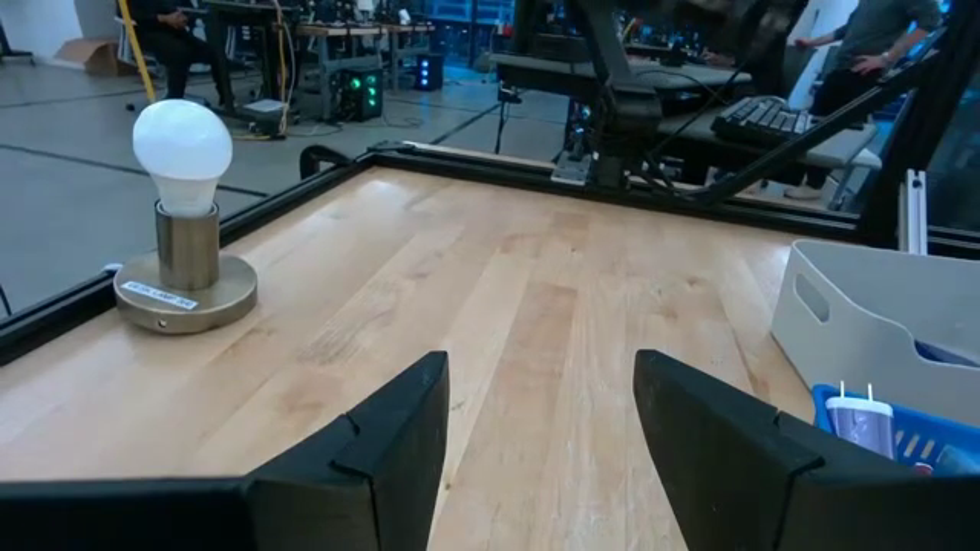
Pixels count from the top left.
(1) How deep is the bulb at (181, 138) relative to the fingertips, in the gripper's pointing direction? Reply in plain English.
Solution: Approx. 23.6 cm.
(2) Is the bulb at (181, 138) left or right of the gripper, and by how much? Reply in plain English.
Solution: Probably 21.5 cm to the left.
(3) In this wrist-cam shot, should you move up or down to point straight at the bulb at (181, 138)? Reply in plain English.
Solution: Shift up, then it points at the bulb at (181, 138).
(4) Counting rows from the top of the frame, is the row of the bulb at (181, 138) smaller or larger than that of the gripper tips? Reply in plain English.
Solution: The row number is smaller for the bulb at (181, 138).
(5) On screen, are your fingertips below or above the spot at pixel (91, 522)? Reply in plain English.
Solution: The fingertips appear above the spot at pixel (91, 522) in the frame.
